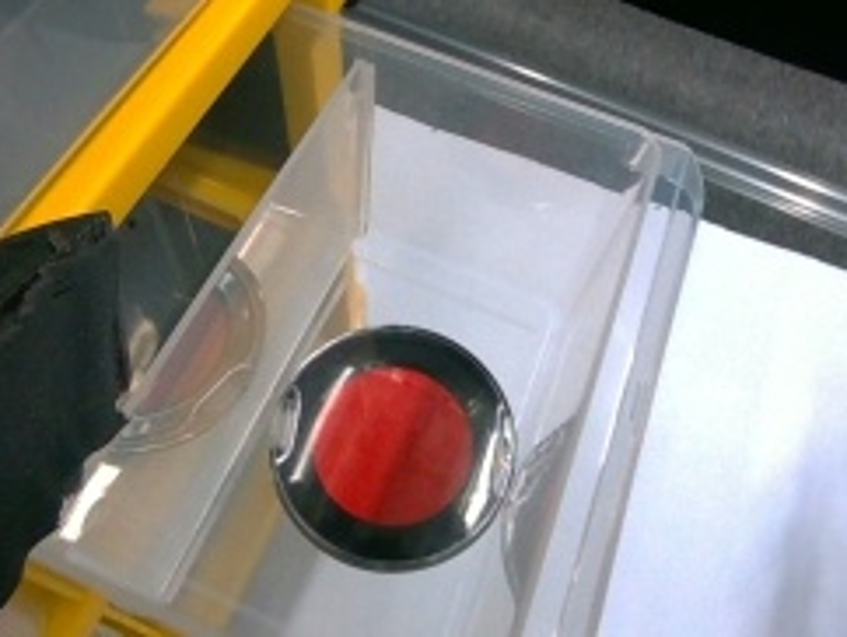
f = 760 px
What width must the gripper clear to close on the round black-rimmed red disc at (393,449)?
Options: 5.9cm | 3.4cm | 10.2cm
5.9cm
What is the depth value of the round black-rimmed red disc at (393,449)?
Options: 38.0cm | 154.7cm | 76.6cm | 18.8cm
18.8cm
